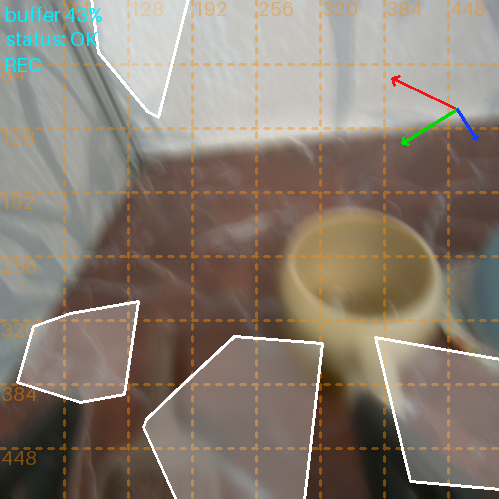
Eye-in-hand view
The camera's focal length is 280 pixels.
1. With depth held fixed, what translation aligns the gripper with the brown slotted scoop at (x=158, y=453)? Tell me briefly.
Adjust 4.0 centimeters to the left and 13.1 centimeters down.
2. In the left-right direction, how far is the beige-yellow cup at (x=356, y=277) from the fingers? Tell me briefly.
I'd say 12.0 centimeters to the right.
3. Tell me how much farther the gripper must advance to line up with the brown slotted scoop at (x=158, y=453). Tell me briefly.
Around 6.0 centimeters forward.
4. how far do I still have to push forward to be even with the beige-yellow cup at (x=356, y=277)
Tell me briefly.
Estimated 13.4 centimeters.
